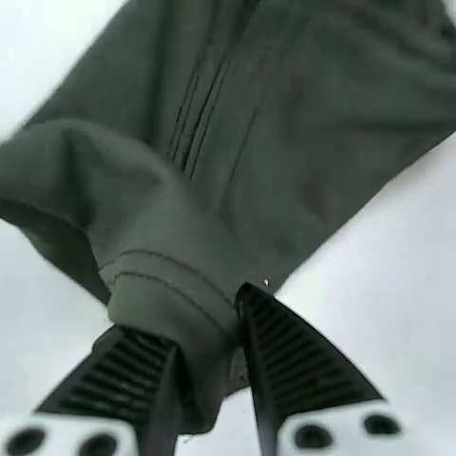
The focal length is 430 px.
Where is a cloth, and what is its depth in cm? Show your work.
Pixel: (217, 135)
Edges: (109, 24), (330, 234)
Apparent size = √((330 - 109)² + (234 - 24)²) = 305 px
Actual size ≈ 13.3 cm
Depth = focal length × actual size / apparent size = 430 × 13.3 / 305 = 18.8 cm
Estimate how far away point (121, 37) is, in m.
0.179
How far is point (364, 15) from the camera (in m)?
0.176
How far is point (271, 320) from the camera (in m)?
0.107
